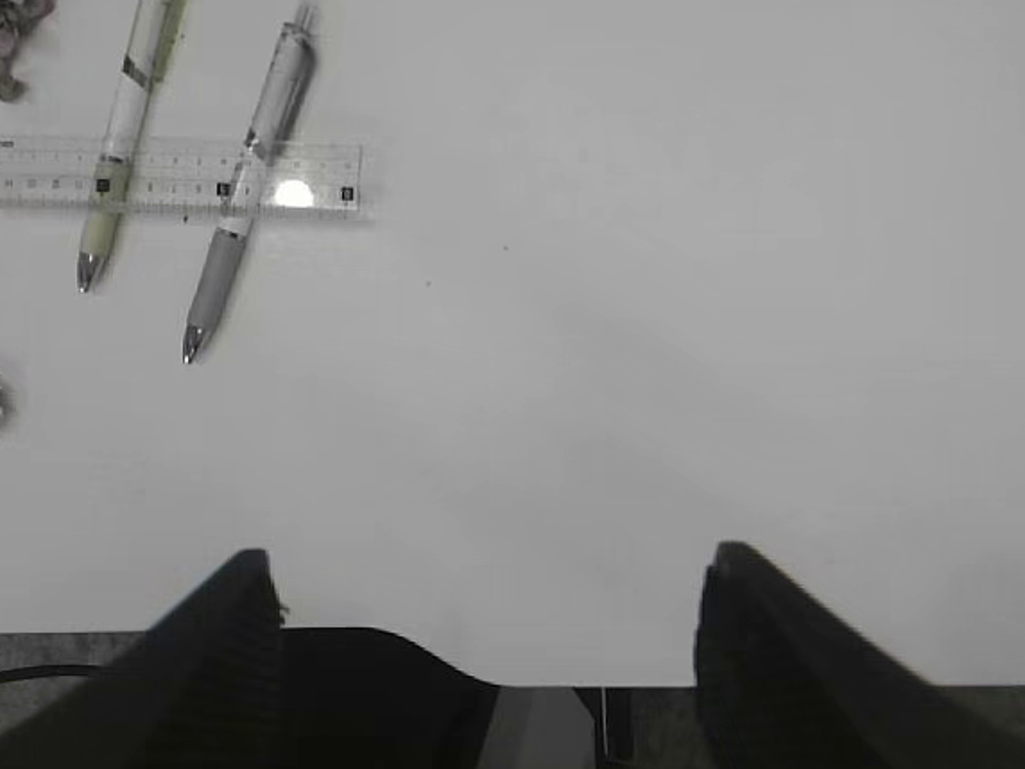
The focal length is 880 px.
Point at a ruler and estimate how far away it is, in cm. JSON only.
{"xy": [36, 171], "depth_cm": 35.7}
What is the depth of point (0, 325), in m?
0.373
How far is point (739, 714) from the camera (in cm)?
10.3
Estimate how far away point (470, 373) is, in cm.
34.6
